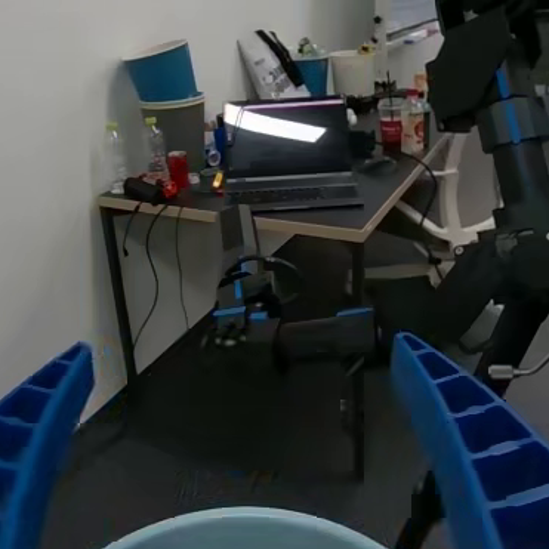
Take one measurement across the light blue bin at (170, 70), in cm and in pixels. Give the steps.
Real size ≈ 17.7 cm
Edge pixels: (132, 79), (191, 67)
Apparent size = √((191 − 132)² + (79 − 67)²) = 60 px
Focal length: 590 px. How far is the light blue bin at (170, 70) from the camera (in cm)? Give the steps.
Depth = focal length × real size ÷ apparent size = 590 × 17.7 ÷ 60 = 174.1 cm
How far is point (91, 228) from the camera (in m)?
1.672
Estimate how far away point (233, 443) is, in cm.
163.8
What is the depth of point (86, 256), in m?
1.663
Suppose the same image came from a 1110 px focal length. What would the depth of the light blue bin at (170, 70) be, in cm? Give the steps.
Depth = focal length × real size ÷ apparent size = 1110 × 17.7 ÷ 60 = 327.4 cm
